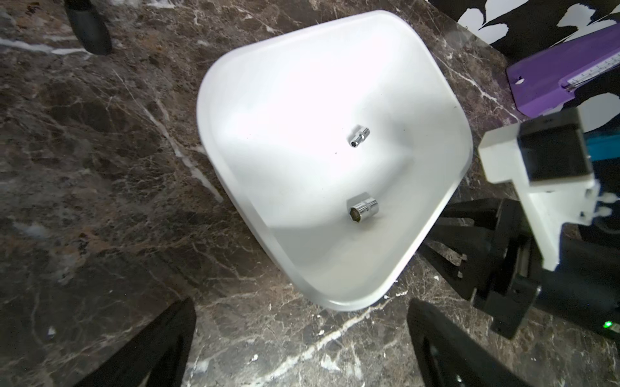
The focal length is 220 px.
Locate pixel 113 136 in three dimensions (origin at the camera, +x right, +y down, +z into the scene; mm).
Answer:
(-130, -32, 148)

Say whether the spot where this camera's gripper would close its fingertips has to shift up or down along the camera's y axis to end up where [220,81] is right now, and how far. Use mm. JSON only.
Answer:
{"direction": "up", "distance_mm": 106}

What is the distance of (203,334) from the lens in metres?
0.14

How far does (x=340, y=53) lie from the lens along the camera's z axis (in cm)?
20.4

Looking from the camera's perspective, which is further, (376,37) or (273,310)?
(376,37)

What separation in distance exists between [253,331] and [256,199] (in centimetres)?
9.1

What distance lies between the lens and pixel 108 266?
132 millimetres

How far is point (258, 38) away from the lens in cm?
21.9

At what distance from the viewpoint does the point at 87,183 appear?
13.6 centimetres

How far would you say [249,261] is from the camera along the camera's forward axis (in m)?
0.17

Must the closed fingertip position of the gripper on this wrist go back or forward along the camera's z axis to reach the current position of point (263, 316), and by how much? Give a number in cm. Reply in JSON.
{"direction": "forward", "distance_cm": 6.7}

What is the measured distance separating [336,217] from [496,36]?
0.61 metres

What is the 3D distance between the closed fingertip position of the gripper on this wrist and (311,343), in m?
0.10

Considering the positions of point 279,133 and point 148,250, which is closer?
point 148,250

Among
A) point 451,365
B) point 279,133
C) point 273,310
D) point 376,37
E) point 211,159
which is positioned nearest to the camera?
point 451,365

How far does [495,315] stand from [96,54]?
1.106 feet

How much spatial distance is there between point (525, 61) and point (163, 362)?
72.9 cm

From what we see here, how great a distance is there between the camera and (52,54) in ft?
0.47

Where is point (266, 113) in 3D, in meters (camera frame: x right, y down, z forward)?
(-0.033, -0.061, 0.193)

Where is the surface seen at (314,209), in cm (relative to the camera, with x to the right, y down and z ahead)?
(0.9, 1.9, 19.8)

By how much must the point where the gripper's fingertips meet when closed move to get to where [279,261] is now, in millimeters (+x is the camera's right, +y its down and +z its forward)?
(-13, -16, 13)

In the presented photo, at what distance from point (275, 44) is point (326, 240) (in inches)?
5.71

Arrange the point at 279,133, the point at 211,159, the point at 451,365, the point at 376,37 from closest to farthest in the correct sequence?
the point at 451,365 < the point at 211,159 < the point at 279,133 < the point at 376,37

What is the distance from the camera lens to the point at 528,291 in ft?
0.48

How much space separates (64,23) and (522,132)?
306mm

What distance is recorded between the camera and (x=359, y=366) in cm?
18.6

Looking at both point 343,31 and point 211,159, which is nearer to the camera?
point 211,159
